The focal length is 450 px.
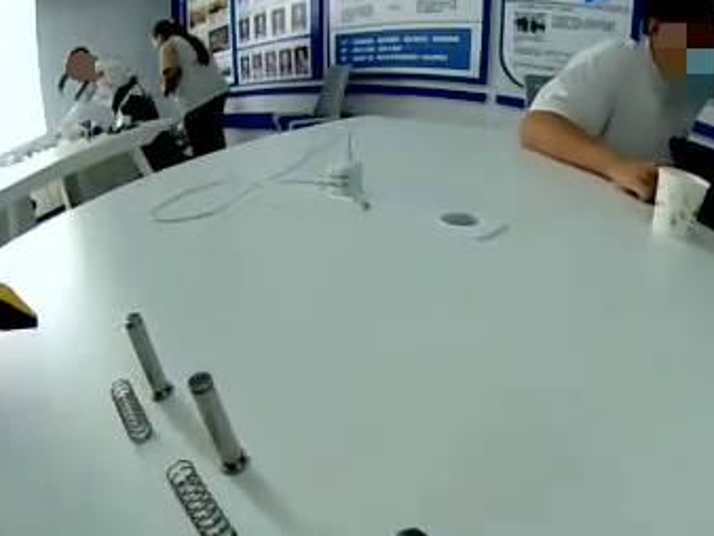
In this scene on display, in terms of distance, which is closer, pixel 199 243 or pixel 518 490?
pixel 518 490

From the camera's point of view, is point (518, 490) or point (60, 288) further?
point (60, 288)

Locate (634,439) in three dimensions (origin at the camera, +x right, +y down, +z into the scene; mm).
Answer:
(153, 90, 197)

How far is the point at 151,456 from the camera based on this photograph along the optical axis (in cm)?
21.6

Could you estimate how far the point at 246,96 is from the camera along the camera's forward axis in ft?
11.99

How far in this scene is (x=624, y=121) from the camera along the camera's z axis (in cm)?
82.0

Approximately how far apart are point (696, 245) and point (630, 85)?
53.2 cm

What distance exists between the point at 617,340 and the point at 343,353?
0.20 m

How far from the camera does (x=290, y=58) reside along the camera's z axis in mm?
3132

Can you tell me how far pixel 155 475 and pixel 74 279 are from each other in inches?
13.61

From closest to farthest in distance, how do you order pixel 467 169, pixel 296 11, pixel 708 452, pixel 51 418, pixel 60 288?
1. pixel 708 452
2. pixel 51 418
3. pixel 60 288
4. pixel 467 169
5. pixel 296 11

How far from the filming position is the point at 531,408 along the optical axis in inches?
8.96

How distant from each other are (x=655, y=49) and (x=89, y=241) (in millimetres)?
1119

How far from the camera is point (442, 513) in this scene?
0.17 meters

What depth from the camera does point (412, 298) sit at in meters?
0.34

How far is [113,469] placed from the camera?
0.683 ft

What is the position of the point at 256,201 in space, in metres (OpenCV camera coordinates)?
(-0.136, -0.094, 0.593)

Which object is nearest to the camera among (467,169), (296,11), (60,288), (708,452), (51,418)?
(708,452)

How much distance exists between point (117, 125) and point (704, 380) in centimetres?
267.9

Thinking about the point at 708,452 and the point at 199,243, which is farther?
the point at 199,243

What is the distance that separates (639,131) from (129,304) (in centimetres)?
99.0

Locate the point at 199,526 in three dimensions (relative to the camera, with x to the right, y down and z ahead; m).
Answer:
(-0.079, 0.114, 0.173)

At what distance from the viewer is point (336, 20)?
2.69 m
